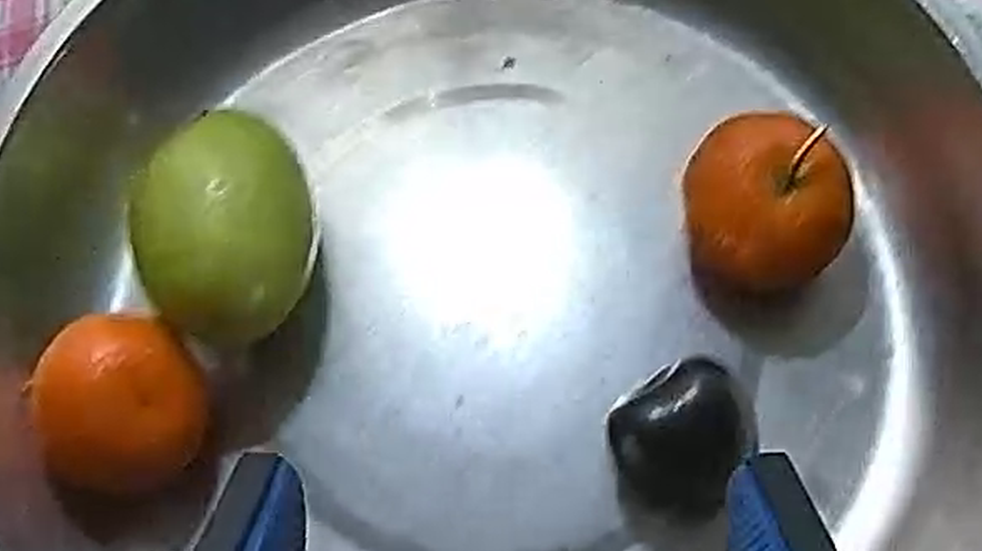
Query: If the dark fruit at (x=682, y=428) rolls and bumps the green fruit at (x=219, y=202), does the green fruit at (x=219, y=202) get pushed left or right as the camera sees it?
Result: Left
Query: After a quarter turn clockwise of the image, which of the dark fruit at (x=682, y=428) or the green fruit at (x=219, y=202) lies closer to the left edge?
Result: The dark fruit
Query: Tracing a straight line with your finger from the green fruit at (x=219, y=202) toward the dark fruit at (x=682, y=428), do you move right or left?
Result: Right
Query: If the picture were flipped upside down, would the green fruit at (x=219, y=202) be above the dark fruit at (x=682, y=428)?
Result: No
